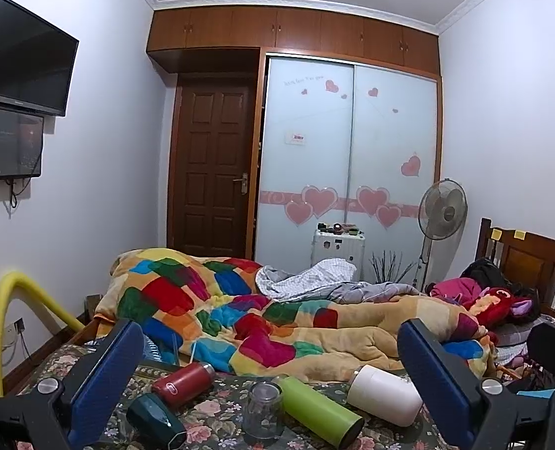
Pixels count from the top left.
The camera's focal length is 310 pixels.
How far is the lime green flask located at column 317, row 410 away from the white cup located at column 384, row 394? Tell me briefly.
Answer: Roughly 0.12 metres.
Find the depth of the lime green flask located at column 317, row 410. Answer in a sentence.
Answer: I'd estimate 0.42 metres.
how far between the colourful patchwork quilt located at column 270, row 312 and the point at column 58, row 194
Answer in a sentence.
Answer: They're about 1.30 metres apart.
What's the depth of the red flask located at column 183, row 379 in this frame? Tell me briefly.
Answer: About 0.47 metres.
Estimate depth: the dark green cup located at column 157, row 419. Answer in a sentence.
Answer: I'd estimate 0.36 metres.
